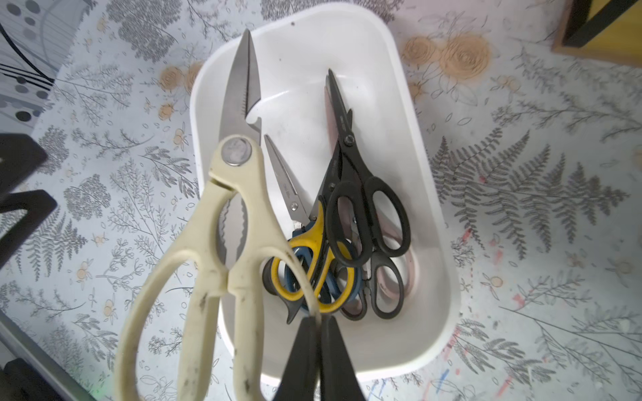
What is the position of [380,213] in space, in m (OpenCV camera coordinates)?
(0.059, 0.012, 0.212)

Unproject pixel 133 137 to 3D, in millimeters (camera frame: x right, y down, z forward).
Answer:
(-226, -72, 276)

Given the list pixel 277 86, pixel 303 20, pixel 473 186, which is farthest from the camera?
pixel 277 86

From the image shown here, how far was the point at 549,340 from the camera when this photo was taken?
17.7 centimetres

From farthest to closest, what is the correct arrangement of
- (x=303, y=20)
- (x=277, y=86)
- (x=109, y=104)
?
1. (x=109, y=104)
2. (x=277, y=86)
3. (x=303, y=20)

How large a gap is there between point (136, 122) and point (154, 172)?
6.8 centimetres

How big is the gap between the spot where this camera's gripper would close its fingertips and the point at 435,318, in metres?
0.09

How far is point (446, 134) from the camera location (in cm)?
20.6

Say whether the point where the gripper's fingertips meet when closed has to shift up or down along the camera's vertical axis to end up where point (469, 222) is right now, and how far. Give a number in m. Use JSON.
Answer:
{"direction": "up", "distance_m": 0.033}

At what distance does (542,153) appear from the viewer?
0.19 metres

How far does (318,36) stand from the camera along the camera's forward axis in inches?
7.59

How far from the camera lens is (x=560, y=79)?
0.19 m

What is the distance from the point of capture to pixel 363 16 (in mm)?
165

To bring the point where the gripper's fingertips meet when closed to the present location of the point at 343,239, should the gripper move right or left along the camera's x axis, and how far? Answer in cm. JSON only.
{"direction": "right", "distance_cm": 2.0}

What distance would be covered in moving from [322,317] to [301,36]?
0.653ft

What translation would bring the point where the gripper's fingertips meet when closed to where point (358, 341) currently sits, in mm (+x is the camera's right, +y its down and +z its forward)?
(31, 50, 78)

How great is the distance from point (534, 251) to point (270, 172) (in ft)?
0.80

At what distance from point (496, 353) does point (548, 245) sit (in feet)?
0.30

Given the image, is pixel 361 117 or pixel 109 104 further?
pixel 109 104

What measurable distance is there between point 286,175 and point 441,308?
16.5 centimetres

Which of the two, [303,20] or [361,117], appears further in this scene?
[361,117]

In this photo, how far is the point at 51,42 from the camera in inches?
13.23

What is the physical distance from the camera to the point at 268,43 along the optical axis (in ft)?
0.62

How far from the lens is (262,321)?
8.4cm

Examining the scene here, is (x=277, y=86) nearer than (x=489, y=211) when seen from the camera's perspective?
No

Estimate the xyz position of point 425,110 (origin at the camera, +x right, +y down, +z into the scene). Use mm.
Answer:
(101, -79, 212)

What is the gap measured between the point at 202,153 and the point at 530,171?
27.2 centimetres
